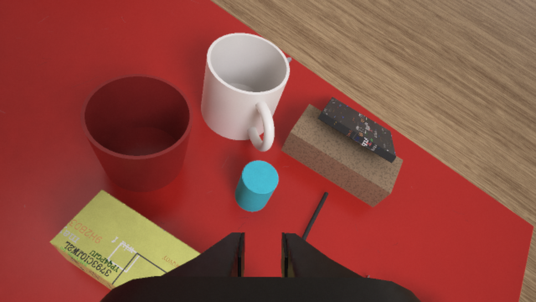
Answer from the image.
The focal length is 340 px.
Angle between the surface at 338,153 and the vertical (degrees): 90
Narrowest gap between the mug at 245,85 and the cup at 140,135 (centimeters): 3
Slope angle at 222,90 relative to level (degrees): 90
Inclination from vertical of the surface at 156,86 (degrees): 4
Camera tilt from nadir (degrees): 34
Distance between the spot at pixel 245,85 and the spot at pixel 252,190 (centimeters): 16
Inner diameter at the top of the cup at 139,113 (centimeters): 8
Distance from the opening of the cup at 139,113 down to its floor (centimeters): 7
